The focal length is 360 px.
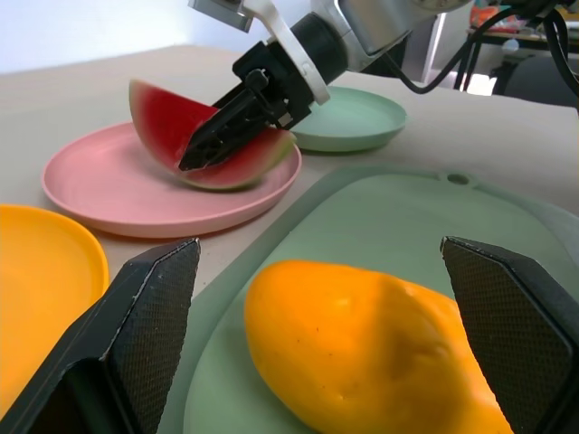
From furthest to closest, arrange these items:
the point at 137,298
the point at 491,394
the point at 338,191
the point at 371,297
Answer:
the point at 338,191
the point at 371,297
the point at 491,394
the point at 137,298

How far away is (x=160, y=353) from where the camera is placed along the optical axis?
2.84 inches

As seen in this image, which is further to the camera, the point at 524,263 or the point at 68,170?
the point at 68,170

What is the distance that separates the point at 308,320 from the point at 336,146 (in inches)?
9.92

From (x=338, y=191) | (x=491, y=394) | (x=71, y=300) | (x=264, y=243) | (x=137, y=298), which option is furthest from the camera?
(x=338, y=191)

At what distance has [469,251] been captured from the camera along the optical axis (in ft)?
0.285

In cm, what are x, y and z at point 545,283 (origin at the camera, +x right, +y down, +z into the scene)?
(4.9, 1.3, 6.8)

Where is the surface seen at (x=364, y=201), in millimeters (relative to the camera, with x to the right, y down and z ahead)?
(56, -14, 272)

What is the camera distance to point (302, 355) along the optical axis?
10.6 centimetres

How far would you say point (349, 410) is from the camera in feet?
0.317

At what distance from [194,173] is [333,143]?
0.136m

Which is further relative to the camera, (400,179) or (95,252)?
(400,179)

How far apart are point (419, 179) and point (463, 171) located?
51 millimetres

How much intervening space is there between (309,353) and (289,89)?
0.620 feet

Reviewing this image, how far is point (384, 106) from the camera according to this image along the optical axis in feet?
1.483

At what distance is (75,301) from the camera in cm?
17.4

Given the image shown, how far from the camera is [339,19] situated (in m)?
0.238

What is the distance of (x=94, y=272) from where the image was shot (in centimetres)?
18.5

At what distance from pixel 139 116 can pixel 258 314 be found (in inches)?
8.08

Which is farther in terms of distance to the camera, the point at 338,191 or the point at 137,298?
the point at 338,191

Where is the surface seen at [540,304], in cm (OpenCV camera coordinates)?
(4.5, 1.5, 6.3)

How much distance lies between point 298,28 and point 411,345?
22.4cm

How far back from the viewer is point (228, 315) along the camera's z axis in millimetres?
170
